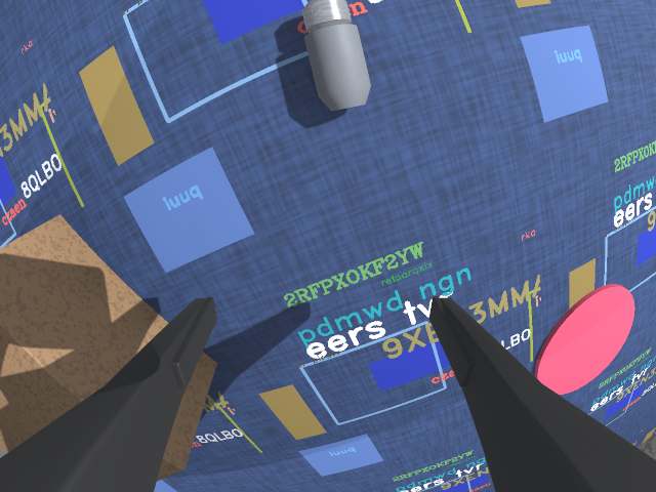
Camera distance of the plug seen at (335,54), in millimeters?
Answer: 109 millimeters
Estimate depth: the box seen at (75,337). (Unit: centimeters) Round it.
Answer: 11 centimeters
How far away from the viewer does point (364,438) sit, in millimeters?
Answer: 218 millimeters
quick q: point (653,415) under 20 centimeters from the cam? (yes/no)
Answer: no
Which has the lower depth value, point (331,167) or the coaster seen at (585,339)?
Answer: point (331,167)
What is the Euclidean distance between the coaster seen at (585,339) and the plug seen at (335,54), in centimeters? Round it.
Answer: 25 centimeters
